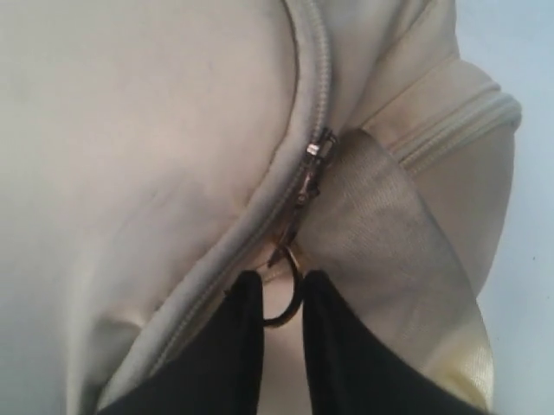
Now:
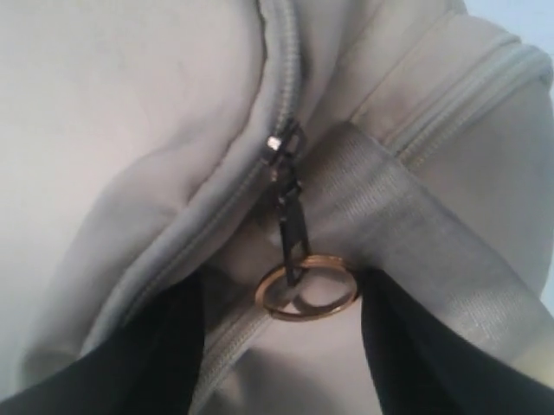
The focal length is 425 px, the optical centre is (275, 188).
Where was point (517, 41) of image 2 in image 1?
[498, 89]
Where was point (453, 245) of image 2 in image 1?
[430, 243]
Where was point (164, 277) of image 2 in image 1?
moved
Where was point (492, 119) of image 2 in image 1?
[473, 148]
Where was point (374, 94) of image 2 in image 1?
[383, 111]
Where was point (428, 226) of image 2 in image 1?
[413, 225]
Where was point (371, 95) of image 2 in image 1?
[381, 112]
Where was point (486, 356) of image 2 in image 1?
on the gripper
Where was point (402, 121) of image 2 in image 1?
[404, 137]
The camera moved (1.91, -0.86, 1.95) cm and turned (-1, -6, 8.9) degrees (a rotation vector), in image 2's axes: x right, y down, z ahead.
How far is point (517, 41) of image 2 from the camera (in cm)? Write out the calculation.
In image 1: (498, 89)
Lens distortion: small
With the camera's turn undone = (498, 89) rotated by (1, 6, -8.9) degrees = (539, 36)
Parallax in x = 539 - 517 = 22 px
Pixels from centre = 539 - 275 = 264 px
Depth = (focal length × move right - pixels from centre × move ahead) / parallax = (425 × 1.91 - 264 × 1.95) / 22 = (811.75 - 514.8) / 22 = 296.95 / 22 = 13.5 cm
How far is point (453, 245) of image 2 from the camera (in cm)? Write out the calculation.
In image 1: (430, 243)
Lens distortion: small
With the camera's turn undone = (430, 243) rotated by (1, 6, -8.9) degrees = (489, 209)
Parallax in x = 489 - 453 = 36 px
Pixels from centre = 489 - 275 = 214 px
Depth = (focal length × move right - pixels from centre × move ahead) / parallax = (425 × 1.91 - 214 × 1.95) / 36 = (811.75 - 417.3) / 36 = 394.45 / 36 = 11.0 cm
